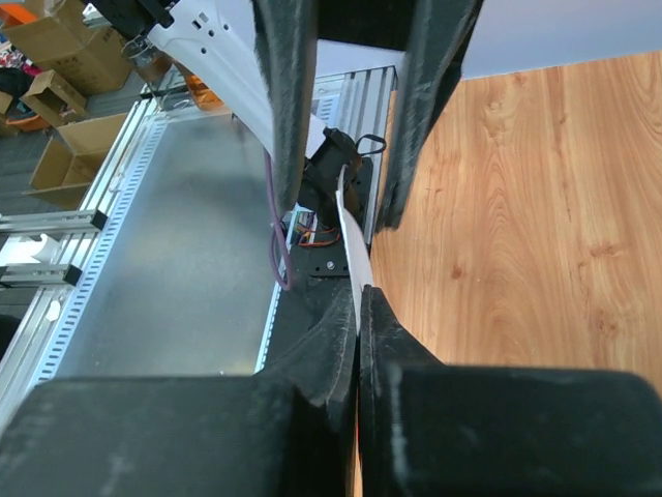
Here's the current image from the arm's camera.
[INFO] depth to the spot at pixel (359,38): 16.5 centimetres.
[INFO] greater camera distance (the spot at pixel (654,377), the spot at pixel (239,169)): The spot at pixel (239,169).
[INFO] the spot at pixel (205,155) depth: 82.8 centimetres.
[INFO] the spot at pixel (591,387)-to-spot at pixel (106,224) depth gap: 79.2 centimetres.
[INFO] the spot at pixel (82,112) depth from viewpoint: 284.2 centimetres.
[INFO] the spot at pixel (205,155) to the spot at pixel (654,377) dist: 74.8 centimetres.
